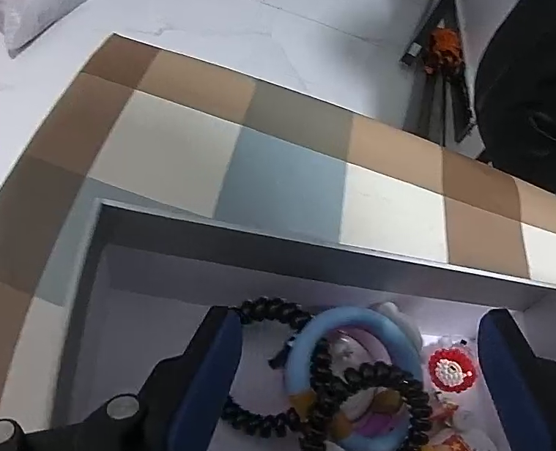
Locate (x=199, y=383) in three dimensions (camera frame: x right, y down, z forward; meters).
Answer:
(-0.017, 0.032, 0.087)

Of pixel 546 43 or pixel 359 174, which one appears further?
pixel 546 43

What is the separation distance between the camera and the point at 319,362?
0.152 meters

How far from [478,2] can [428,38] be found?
0.662ft

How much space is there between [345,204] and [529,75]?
0.357m

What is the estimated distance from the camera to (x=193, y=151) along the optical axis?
0.739 ft

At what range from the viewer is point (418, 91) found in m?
1.003

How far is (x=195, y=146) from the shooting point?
8.92 inches

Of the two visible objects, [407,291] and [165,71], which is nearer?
[407,291]

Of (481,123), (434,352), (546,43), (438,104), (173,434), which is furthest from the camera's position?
(438,104)

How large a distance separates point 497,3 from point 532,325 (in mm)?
1038

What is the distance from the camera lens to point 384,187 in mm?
251

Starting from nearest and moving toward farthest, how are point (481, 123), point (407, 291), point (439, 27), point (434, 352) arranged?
point (407, 291) → point (434, 352) → point (481, 123) → point (439, 27)

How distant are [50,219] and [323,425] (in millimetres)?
140

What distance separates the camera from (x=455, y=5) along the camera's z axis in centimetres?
117.4

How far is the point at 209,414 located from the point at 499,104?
53.0 cm

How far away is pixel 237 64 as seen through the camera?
90.1cm

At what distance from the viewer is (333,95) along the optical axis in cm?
93.3

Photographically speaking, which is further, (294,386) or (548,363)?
(294,386)

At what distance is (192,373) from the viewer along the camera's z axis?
0.289 feet

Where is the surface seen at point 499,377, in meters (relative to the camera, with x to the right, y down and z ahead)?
(0.049, 0.035, 0.089)

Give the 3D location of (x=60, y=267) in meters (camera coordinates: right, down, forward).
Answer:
(-0.092, 0.018, 0.174)

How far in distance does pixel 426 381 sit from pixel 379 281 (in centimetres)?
6.1
